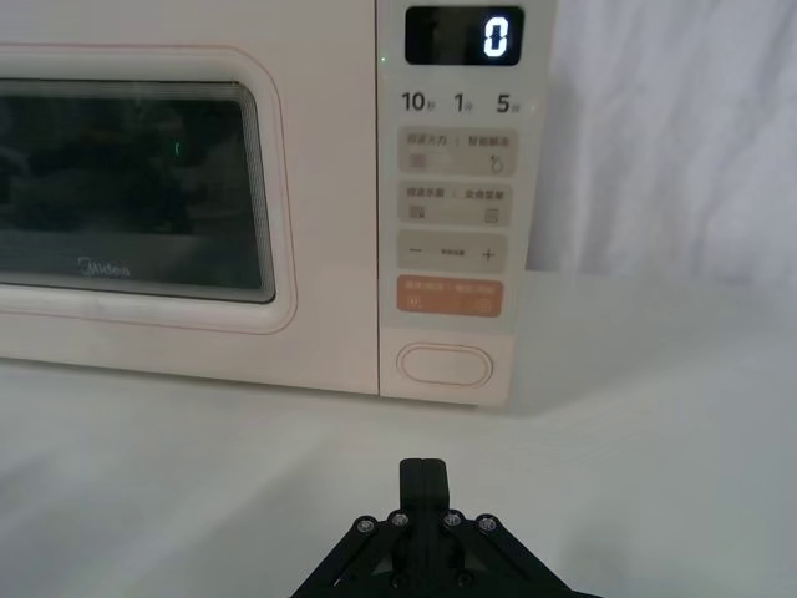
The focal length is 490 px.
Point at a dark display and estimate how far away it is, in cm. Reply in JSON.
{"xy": [482, 36], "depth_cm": 21.8}
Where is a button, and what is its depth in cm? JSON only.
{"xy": [427, 364], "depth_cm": 29.9}
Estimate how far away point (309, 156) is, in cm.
25.4
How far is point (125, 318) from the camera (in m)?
0.319
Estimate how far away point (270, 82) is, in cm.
24.0
